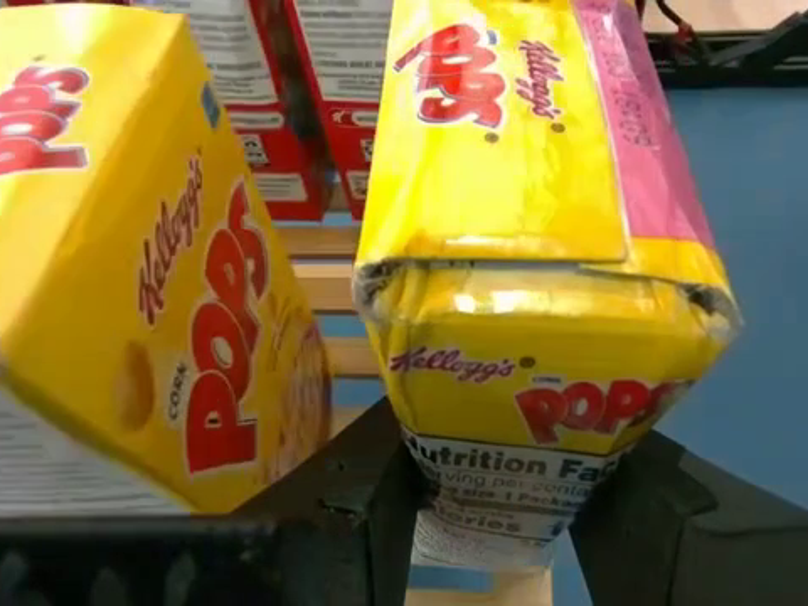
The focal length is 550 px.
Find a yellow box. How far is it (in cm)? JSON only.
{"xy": [542, 293], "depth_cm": 5.4}
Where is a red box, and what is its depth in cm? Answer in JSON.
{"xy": [340, 27], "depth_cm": 15.3}
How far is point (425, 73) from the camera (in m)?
0.071
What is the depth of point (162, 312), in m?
0.083
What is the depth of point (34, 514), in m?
0.089
